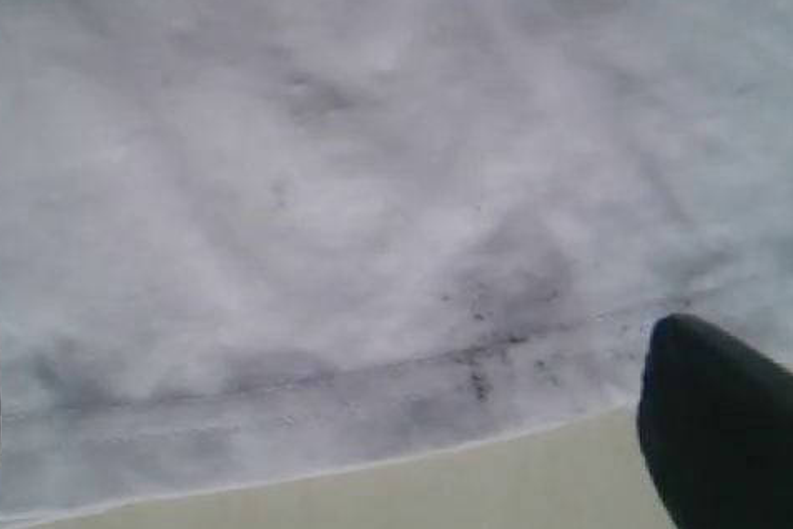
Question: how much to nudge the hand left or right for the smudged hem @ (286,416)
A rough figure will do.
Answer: 6 millimetres left

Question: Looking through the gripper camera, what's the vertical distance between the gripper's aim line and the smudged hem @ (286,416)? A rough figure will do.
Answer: 55 millimetres down

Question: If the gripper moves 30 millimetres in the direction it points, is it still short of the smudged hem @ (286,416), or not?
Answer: yes

